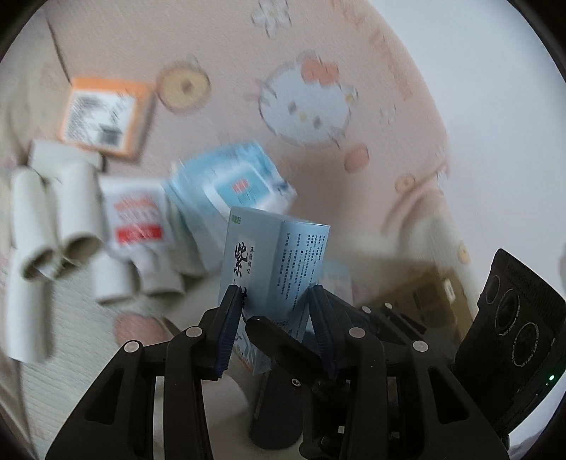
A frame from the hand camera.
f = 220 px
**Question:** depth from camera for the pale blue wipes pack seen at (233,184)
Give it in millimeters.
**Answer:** Roughly 237 mm from the viewpoint.

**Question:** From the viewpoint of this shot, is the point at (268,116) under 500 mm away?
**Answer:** yes

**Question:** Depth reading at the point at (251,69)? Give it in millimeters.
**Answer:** Roughly 209 mm from the viewpoint.

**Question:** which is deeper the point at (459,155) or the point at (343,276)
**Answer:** The point at (459,155) is the more distant one.

